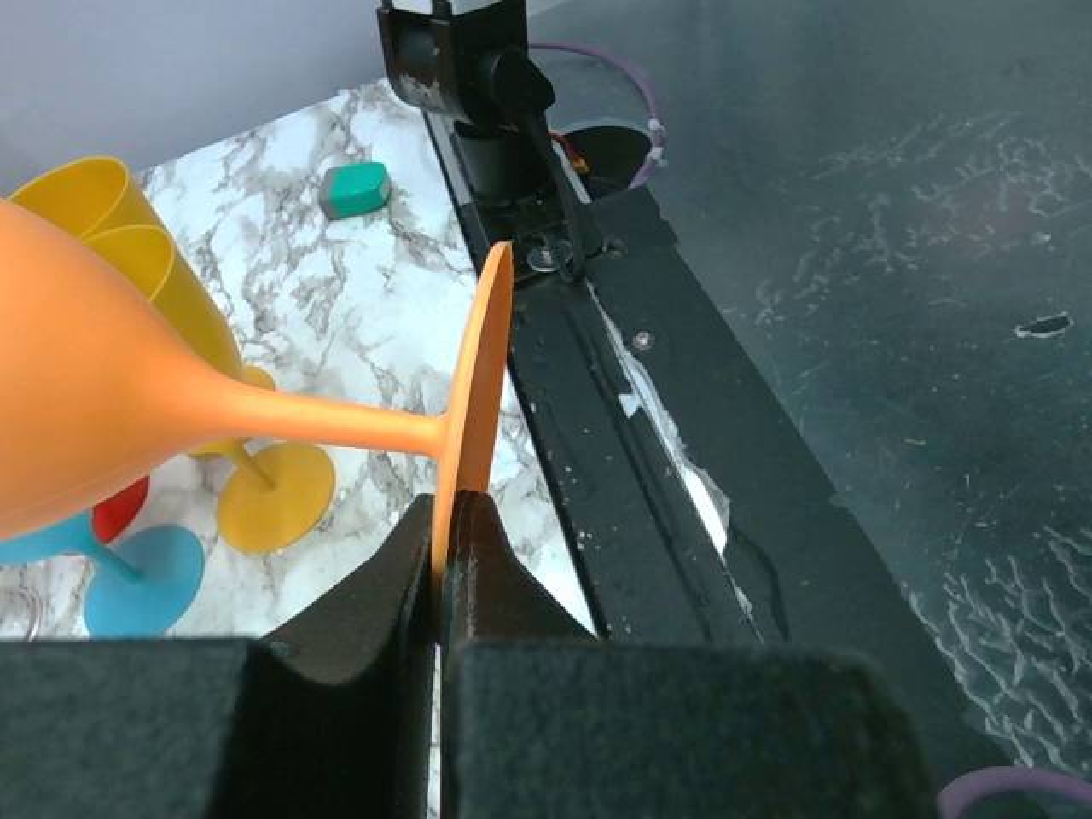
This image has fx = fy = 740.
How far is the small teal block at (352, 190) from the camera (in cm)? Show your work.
Actual size ≈ 5.6 cm
Endpoints: (319, 195), (388, 185)
Apparent size = √((388 - 319)² + (195 - 185)²) = 70 px
Depth = focal length · actual size / apparent size = 740 · 5.6 / 70 = 59.2 cm
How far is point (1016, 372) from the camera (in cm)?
35.6
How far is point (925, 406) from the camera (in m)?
0.358
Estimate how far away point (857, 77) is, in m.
0.521
